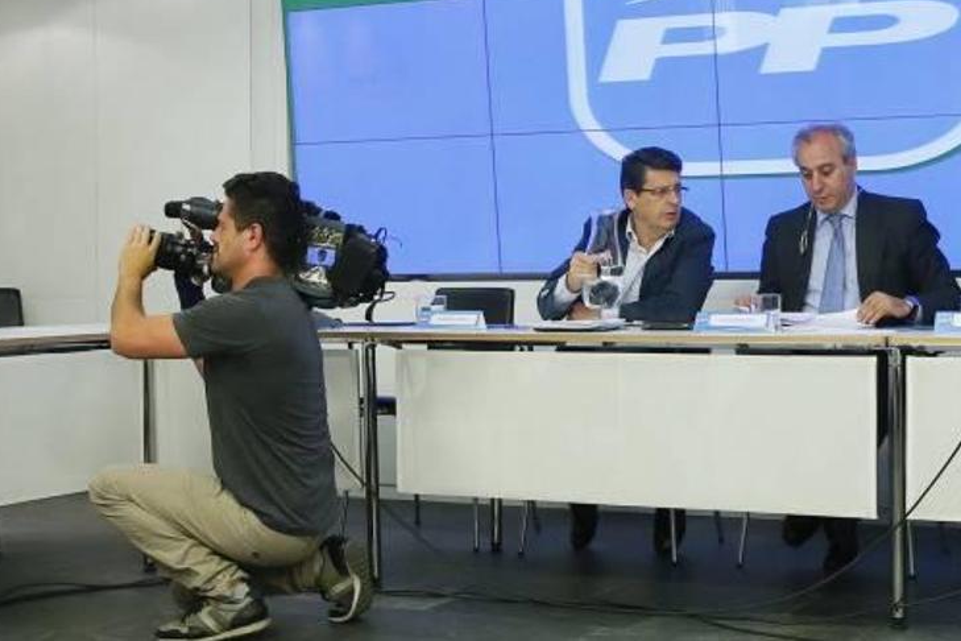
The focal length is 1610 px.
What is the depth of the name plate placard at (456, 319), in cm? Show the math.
Edge pixels: (427, 320), (485, 321)
True span ~ 17.5 cm
Span in pixels = sqrt((485 - 427)**2 + (321 - 320)**2) = 58 px
Distance from the camera = focal length * true span / span in pixels = 1610 * 17.5 / 58 = 485.8 cm
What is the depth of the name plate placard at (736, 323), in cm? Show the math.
Edge pixels: (695, 321), (778, 322)
True span ~ 22.2 cm
Span in pixels = sqrt((778 - 695)**2 + (322 - 321)**2) = 83 px
Distance from the camera = focal length * true span / span in pixels = 1610 * 22.2 / 83 = 430.6 cm
